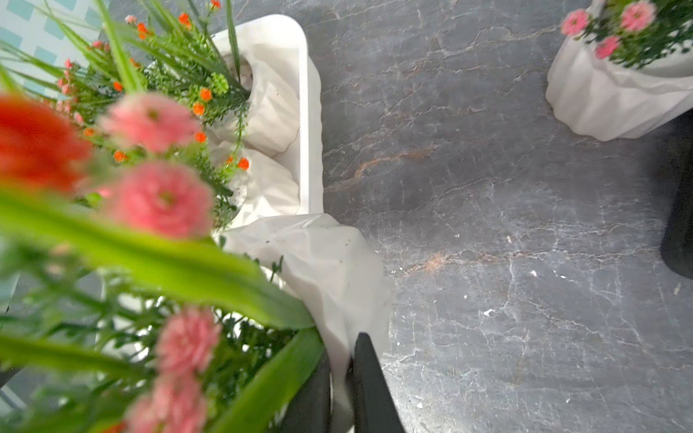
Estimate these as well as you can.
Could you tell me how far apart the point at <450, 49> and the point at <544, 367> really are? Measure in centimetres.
Straight line: 27.7 cm.
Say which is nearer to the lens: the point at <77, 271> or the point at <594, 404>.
The point at <77, 271> sits closer.
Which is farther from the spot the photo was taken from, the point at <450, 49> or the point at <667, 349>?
That would be the point at <450, 49>.
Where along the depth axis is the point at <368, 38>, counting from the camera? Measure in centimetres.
32.0 cm or so.
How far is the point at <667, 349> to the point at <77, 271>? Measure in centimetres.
They're about 32.4 cm apart.
